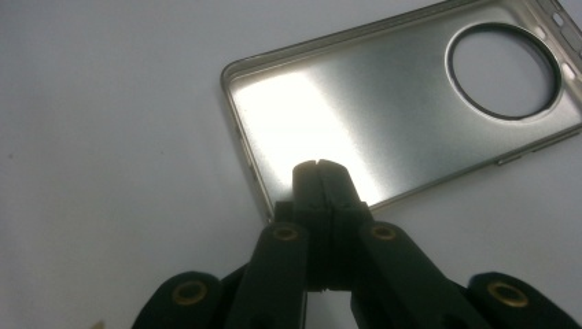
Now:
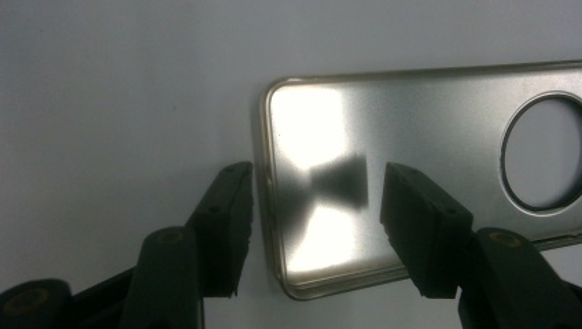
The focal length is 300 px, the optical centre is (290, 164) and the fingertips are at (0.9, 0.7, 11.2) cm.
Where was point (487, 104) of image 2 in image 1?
[420, 47]
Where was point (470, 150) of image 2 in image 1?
[421, 84]
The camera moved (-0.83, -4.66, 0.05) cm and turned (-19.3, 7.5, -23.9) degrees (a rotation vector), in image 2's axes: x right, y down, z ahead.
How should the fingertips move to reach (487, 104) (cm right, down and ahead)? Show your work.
Same point in image 1: (420, 47)
Lens distortion: small
With the camera's turn undone = (420, 47) rotated by (19.3, -7.5, 23.9) degrees = (456, -8)
Shift in y = -8 - 104 = -112 px
Pixels from centre = -8 - 164 = -172 px
Depth = (focal length × move down - pixels from centre × move ahead) / shift = (300 × (-4.66) - (-172) × 0.05) / (-112) = (-1398 - (-8.6)) / (-112) = -1389.4 / (-112) = 12.4 cm
Right of the camera ≈ 8.3 cm
Down from the camera ≈ -2.5 cm
Offset = (right, down, depth) - fingertips = (8.3, -2.5, 12.4) - (0.9, 0.7, 11.2) = (7.4, -3.2, 1.2) cm
Between the fingers? no
